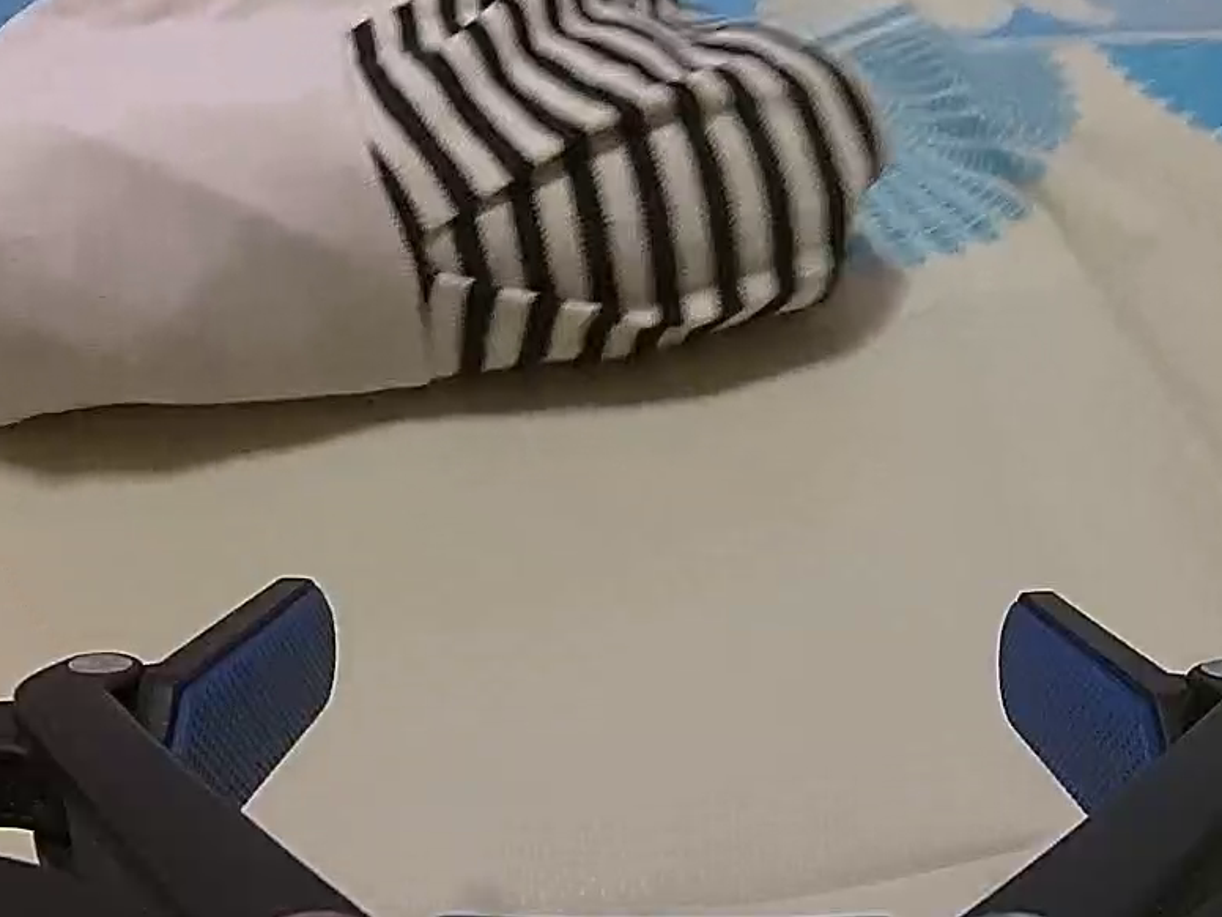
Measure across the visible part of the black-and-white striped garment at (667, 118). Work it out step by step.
Real span ~ 13.2 cm
Endpoints: (390, 197), (846, 69)
Span in pixels = sqrt((846 - 390)**2 + (197 - 69)**2) = 474 px
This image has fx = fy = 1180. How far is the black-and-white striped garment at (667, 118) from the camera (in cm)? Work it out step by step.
Distance = focal length * real span / span in pixels = 1180 * 13.2 / 474 = 32.9 cm
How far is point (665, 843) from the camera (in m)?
0.22
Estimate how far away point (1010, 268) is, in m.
0.37
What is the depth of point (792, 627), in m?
0.27
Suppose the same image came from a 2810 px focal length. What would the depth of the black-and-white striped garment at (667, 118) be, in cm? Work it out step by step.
Distance = focal length * real span / span in pixels = 2810 * 13.2 / 474 = 78.3 cm
